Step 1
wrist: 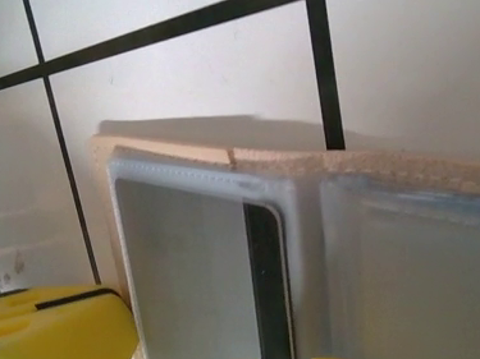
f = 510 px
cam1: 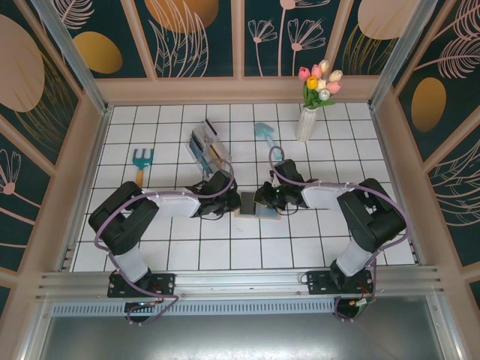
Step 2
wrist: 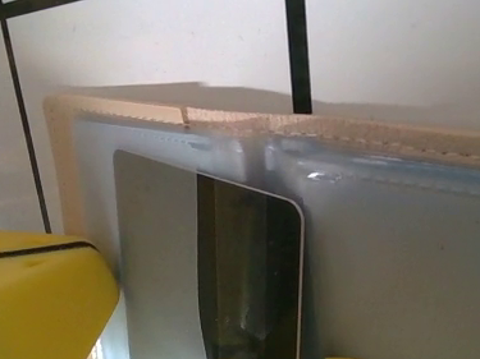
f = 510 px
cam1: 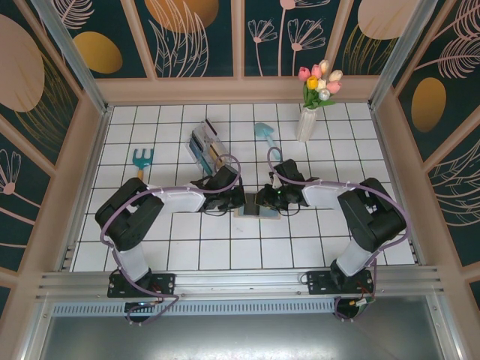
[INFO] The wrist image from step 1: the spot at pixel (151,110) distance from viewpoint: 4.8 in.
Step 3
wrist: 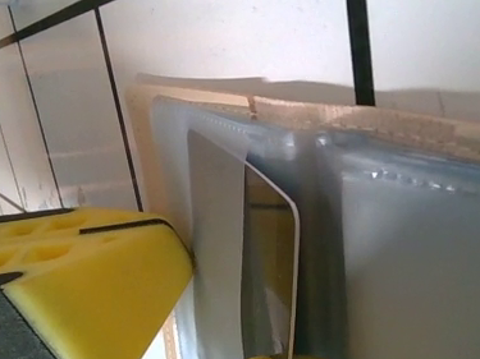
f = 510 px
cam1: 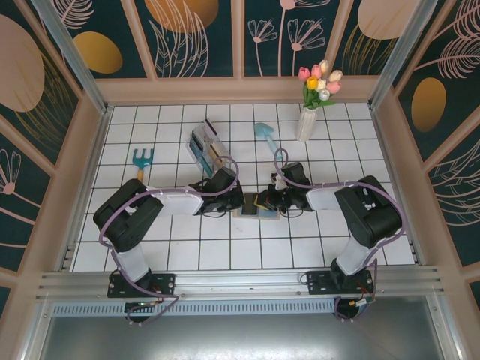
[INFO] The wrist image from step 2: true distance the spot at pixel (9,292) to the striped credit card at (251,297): 1.9 in.
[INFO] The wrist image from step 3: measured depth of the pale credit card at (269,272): 3.7 in.
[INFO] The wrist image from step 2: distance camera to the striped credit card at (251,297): 3.8 in.
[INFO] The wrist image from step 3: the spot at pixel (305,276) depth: 3.5 in.
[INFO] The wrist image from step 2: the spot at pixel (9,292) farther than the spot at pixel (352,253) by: 0.9 in.
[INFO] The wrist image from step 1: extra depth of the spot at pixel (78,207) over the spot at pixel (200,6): 2.4 in.
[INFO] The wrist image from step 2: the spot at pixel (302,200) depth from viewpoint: 3.3 in.
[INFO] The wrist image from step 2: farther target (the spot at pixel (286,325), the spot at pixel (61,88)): The spot at pixel (61,88).
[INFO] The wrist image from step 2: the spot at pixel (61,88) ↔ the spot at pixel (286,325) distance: 3.4 in.
